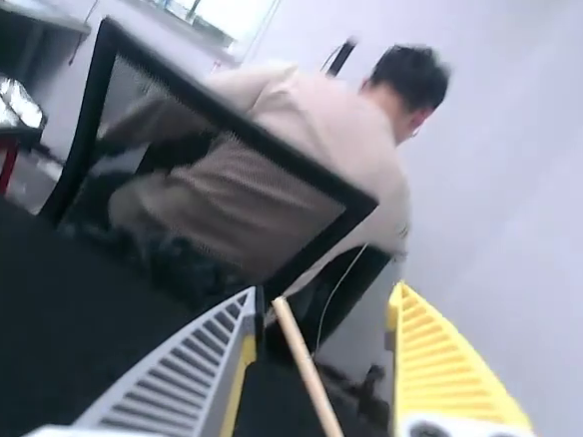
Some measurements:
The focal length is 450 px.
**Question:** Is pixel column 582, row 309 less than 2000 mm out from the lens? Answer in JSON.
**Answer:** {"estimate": true}

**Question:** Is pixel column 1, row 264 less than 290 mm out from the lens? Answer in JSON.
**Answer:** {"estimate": false}

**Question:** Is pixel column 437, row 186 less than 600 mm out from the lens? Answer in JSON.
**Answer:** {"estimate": false}

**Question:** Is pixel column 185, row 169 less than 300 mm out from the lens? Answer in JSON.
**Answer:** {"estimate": false}

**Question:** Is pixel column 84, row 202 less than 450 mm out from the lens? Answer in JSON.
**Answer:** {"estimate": false}

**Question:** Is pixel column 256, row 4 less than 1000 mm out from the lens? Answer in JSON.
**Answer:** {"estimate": false}

